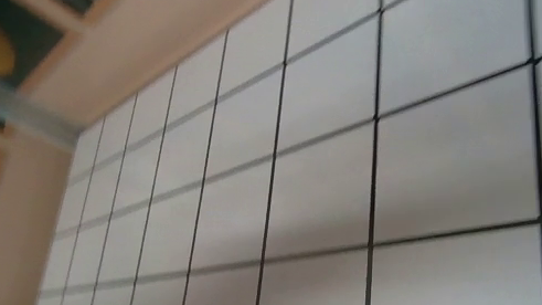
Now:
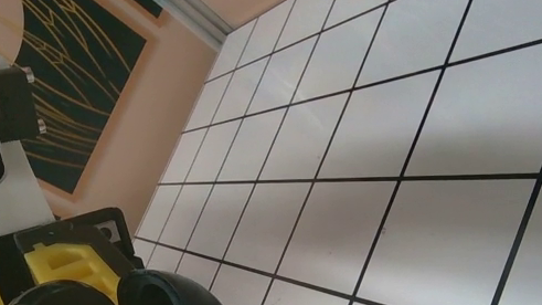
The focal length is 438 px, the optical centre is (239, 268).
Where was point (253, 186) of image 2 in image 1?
[133, 286]
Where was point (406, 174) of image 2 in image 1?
[266, 256]
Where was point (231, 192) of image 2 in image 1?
[113, 296]
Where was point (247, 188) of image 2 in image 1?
[128, 289]
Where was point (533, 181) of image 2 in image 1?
[366, 252]
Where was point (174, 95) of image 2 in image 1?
[37, 201]
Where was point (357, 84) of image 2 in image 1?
[206, 175]
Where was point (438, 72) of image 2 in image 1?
[271, 160]
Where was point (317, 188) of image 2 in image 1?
[192, 282]
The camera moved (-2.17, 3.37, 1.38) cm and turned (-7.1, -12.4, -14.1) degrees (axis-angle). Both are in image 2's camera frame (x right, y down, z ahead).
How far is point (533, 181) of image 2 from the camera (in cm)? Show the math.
Match in image 1: (366, 252)
Lens distortion: small
With the camera's turn undone = (366, 252) rotated by (7.1, 12.4, 14.1) degrees = (485, 241)
Parallax in y = 241 − 181 = 60 px
Pixels from centre = 241 − 268 = -27 px
Depth = (focal length × move down − pixels from centre × move ahead) ÷ parallax = (438 × 3.37 − (-27) × 1.38) ÷ 60 = (1476.06 − (-37.26)) ÷ 60 = 1513.32 ÷ 60 = 25.2 cm
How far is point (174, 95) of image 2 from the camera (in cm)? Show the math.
Match in image 1: (37, 201)
Lens distortion: small
With the camera's turn undone = (37, 201) rotated by (7.1, 12.4, 14.1) degrees = (165, 116)
Parallax in y = 116 − 95 = 21 px
Pixels from centre = 116 − 268 = -152 px
Depth = (focal length × move down − pixels from centre × move ahead) ÷ parallax = (438 × 3.37 − (-152) × 1.38) ÷ 21 = (1476.06 − (-209.76)) ÷ 21 = 1685.82 ÷ 21 = 80.3 cm
